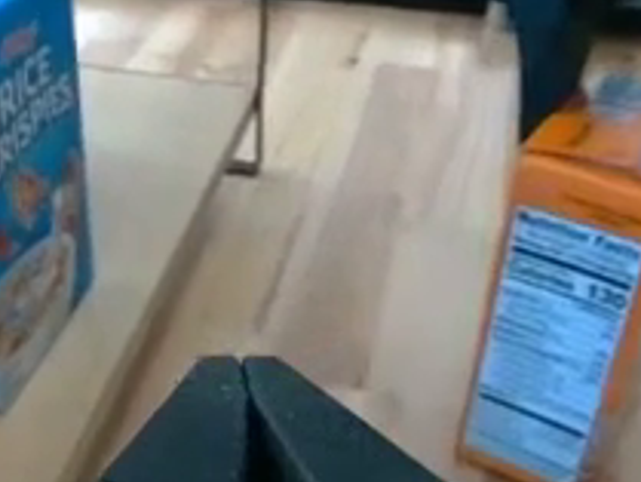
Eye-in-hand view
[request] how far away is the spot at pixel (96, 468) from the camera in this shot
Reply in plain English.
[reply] Estimated at 33.8 cm.
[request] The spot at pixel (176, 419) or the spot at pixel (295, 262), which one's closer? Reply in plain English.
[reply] The spot at pixel (176, 419) is closer.
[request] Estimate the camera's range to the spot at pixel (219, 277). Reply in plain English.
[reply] Its depth is about 43.1 cm.
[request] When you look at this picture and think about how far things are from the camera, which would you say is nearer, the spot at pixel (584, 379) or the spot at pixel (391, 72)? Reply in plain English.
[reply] The spot at pixel (584, 379), by the look of it.
